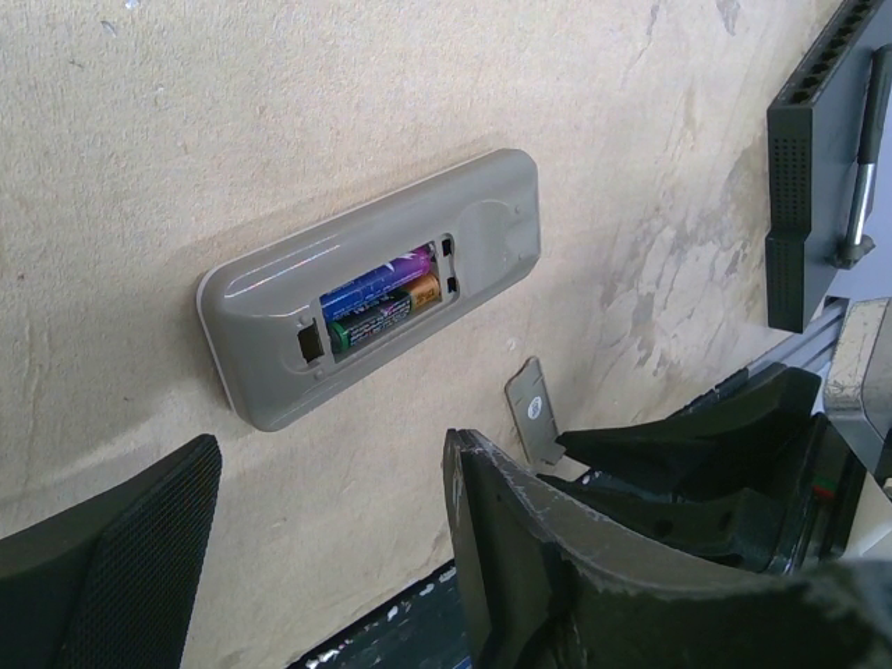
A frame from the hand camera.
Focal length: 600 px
How far must you still advance to be level with the purple battery?
Options: 4.0cm | 7.6cm | 2.1cm
Answer:
4.0cm
